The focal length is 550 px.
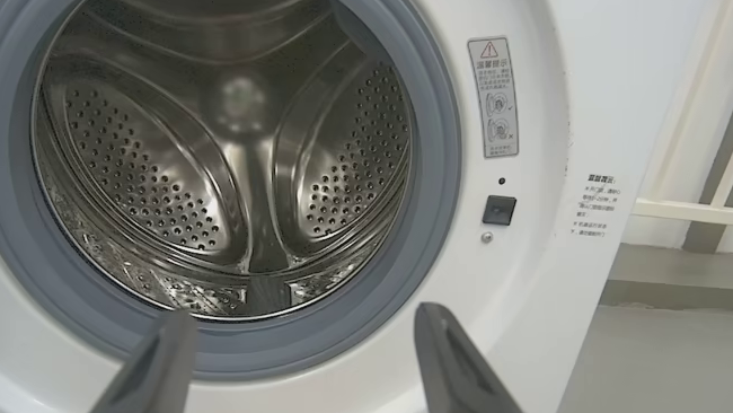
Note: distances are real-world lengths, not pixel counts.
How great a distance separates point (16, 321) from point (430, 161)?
1.085ft

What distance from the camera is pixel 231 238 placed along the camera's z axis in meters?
0.78

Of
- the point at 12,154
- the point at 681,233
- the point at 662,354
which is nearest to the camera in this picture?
the point at 12,154

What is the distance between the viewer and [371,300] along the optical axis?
0.43m

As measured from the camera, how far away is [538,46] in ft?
1.25

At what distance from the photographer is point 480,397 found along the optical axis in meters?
0.08

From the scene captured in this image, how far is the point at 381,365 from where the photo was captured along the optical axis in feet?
1.49

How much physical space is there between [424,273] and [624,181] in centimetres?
15.7

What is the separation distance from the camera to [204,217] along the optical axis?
2.509 feet

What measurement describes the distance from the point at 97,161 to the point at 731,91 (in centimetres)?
159.5

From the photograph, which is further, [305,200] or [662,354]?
[662,354]

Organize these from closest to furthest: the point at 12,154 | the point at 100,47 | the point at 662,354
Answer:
1. the point at 12,154
2. the point at 100,47
3. the point at 662,354

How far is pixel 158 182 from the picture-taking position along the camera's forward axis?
2.420 feet

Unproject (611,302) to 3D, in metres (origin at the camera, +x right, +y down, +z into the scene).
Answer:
(0.618, 0.247, 1.408)

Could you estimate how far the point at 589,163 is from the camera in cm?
40.2

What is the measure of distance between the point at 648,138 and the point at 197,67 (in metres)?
0.51

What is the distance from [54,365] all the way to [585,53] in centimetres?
44.8

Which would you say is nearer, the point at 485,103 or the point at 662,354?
the point at 485,103

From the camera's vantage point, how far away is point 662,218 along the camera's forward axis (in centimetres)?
168.4

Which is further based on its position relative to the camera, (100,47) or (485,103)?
(100,47)

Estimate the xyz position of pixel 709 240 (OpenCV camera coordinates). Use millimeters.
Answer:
(1055, 111, 1747)

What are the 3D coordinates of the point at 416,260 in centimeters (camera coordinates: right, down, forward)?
(3.9, 4.2, 42.2)

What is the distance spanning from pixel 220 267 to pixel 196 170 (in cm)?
14.9
